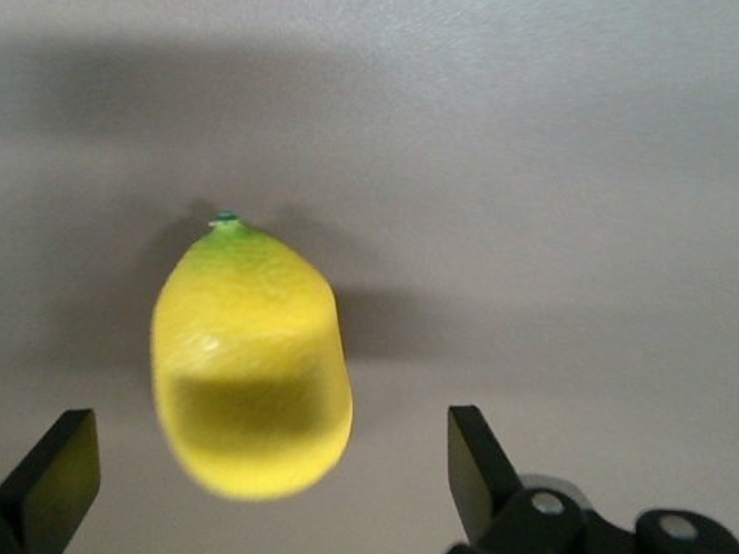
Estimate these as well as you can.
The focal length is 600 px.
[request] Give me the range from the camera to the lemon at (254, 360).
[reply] 15.7 cm
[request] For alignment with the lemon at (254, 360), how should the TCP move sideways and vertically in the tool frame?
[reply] left by 0.5 cm, then up by 1.8 cm
